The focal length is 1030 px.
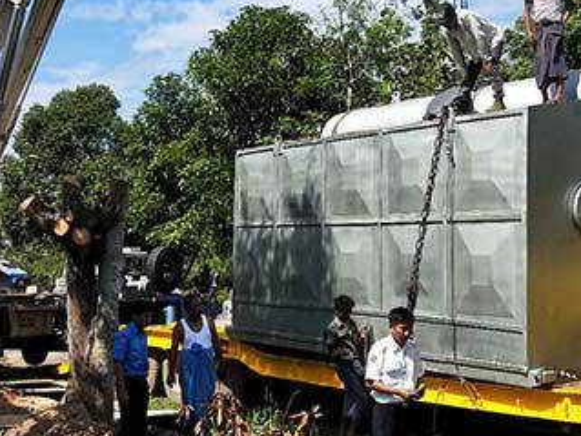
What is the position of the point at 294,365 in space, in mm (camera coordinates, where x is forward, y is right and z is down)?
(11254, 42, 1596)

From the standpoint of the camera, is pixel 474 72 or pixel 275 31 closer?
pixel 474 72

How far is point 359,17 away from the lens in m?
23.1

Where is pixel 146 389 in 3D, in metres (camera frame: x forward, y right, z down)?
(10.03, -1.37, 1.64)

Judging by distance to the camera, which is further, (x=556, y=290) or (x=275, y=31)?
(x=275, y=31)

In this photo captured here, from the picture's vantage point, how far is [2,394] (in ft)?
47.3

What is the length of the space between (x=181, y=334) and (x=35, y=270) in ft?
99.0

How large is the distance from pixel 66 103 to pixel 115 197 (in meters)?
34.8

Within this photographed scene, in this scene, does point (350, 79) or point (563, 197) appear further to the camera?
point (350, 79)

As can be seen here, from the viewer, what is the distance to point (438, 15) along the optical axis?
9.98 meters

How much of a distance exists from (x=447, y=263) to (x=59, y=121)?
36324 mm

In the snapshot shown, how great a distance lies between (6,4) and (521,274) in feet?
28.9

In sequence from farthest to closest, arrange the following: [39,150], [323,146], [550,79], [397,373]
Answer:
[39,150], [323,146], [550,79], [397,373]

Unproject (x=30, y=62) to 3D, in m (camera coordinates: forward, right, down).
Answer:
(14.26, -3.55, -2.12)

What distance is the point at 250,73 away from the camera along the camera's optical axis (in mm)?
22804

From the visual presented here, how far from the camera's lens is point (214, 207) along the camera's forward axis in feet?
74.5

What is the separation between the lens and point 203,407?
31.4ft

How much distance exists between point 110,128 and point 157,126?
1727cm

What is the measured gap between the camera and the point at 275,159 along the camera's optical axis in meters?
11.9

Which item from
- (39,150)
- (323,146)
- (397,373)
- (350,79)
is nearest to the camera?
(397,373)

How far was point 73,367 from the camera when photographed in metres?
10.6

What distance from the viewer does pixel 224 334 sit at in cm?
1276

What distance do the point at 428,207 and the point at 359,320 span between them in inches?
66.3
